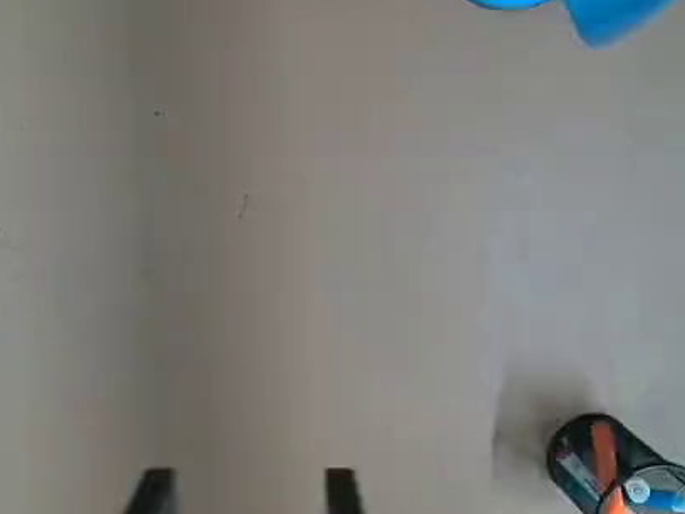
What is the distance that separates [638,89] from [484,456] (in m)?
0.338

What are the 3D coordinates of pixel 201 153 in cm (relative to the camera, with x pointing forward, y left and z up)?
(50.0, 11.0, 8.1)

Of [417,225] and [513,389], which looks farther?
[513,389]

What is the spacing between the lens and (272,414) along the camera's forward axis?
554 mm

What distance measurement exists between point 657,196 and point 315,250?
0.955 ft

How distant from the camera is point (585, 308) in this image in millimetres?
577

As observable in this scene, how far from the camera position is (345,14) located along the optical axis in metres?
0.495

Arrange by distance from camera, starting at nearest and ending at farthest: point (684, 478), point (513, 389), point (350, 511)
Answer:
point (350, 511) → point (684, 478) → point (513, 389)

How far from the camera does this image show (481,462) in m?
0.594

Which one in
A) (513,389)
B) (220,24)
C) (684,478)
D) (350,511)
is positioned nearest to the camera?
(350,511)

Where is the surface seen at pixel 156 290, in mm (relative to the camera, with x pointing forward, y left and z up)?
(516, 151, -27)

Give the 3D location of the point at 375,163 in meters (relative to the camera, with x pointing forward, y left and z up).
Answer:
(0.523, -0.026, 0.075)

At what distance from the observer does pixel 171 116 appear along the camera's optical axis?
1.609 ft

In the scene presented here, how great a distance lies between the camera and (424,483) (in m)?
0.590

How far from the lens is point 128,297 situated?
514 millimetres

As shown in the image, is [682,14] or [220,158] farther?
[682,14]

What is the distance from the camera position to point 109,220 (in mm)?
499

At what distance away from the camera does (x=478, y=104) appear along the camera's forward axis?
0.525 metres

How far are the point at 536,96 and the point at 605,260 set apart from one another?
153mm

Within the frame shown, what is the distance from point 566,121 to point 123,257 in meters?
0.373

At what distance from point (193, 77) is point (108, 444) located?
314 millimetres

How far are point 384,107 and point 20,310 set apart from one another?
333mm

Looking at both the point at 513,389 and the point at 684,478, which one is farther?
the point at 513,389
